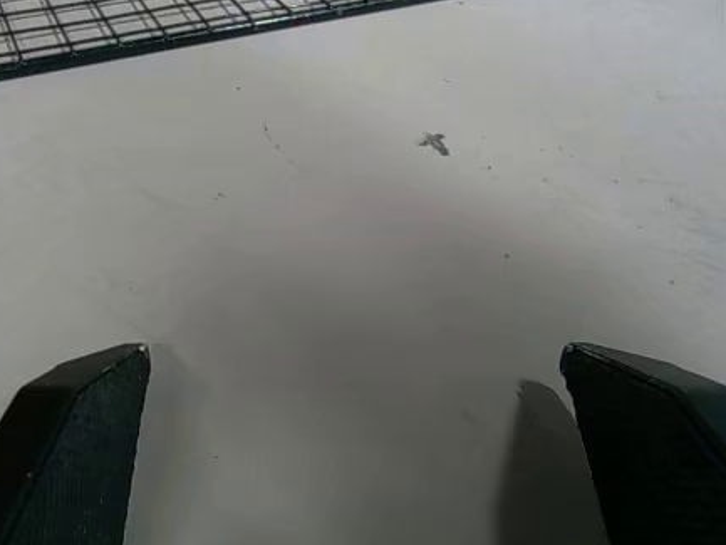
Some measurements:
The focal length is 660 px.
What distance is the spot at (x=305, y=284) from the camera at? Answer in a sentence.
=> Along the camera's viewing axis, the spot at (x=305, y=284) is 0.118 m out.
Is the spot at (x=379, y=465) more distant from the camera than 0.044 m? (Y/N)
=> Y
How far do you reckon the spot at (x=423, y=411) is from the spot at (x=305, y=284)? Answer in a sentence.
=> The spot at (x=423, y=411) and the spot at (x=305, y=284) are 0.032 m apart.
Which is more close to camera, the spot at (x=56, y=161) or the spot at (x=423, y=411)? Answer in a sentence.
=> In the depth comparison of the spot at (x=56, y=161) and the spot at (x=423, y=411), the closer one is the spot at (x=423, y=411).
Has the spot at (x=475, y=29) got more than 0.3 m of space between it and the camera? (Y/N)
=> N
What is the direct line distance between the spot at (x=475, y=29) and the spot at (x=585, y=356)? Answer in a sentence.
=> Going straight from the spot at (x=475, y=29) to the spot at (x=585, y=356) covers 0.128 m.
How far back from the lens is the spot at (x=609, y=220)? Answer in a sentence.
=> Seen from the camera, the spot at (x=609, y=220) lies at a depth of 0.140 m.
I want to know how far the spot at (x=609, y=220) is from the spot at (x=379, y=465). Answer in a sentence.
=> Taking depth into account, the spot at (x=609, y=220) and the spot at (x=379, y=465) are 0.075 m apart.
